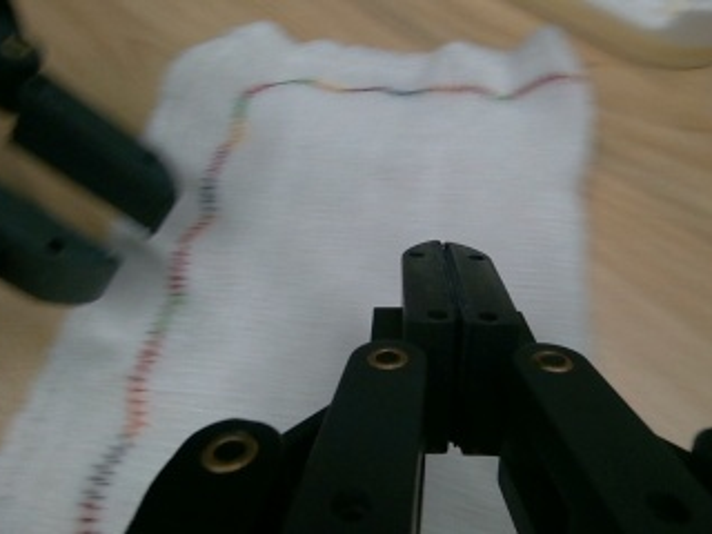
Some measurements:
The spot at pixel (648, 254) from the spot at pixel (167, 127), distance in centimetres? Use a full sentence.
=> distance from the spot at pixel (648, 254) to the spot at pixel (167, 127) is roughly 17.0 centimetres
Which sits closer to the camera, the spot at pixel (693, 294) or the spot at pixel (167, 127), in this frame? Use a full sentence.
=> Weighing the spot at pixel (693, 294) against the spot at pixel (167, 127) for camera distance, the nearer is the spot at pixel (693, 294).
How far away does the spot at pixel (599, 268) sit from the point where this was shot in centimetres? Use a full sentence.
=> Seen from the camera, the spot at pixel (599, 268) lies at a depth of 14.0 centimetres.
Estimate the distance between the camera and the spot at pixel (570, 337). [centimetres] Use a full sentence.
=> The spot at pixel (570, 337) has a depth from the camera of 13.0 centimetres.
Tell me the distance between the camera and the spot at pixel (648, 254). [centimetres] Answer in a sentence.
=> The distance between the camera and the spot at pixel (648, 254) comes out to 14.1 centimetres.
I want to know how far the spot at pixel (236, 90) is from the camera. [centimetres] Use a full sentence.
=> The spot at pixel (236, 90) is at a depth of 19.0 centimetres.
